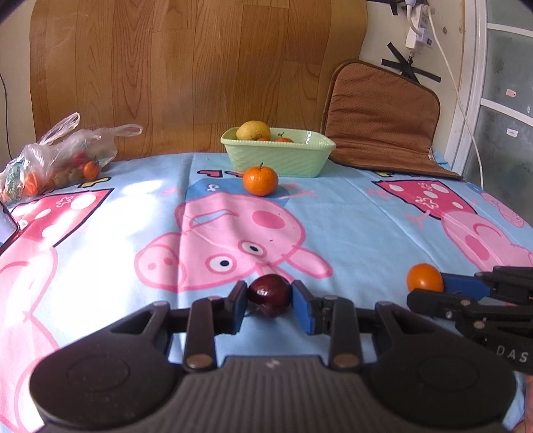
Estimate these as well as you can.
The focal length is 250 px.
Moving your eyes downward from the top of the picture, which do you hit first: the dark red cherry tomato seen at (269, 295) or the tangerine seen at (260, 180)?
The tangerine

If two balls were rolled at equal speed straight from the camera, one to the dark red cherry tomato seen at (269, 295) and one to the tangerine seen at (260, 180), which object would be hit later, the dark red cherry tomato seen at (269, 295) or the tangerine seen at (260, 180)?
The tangerine

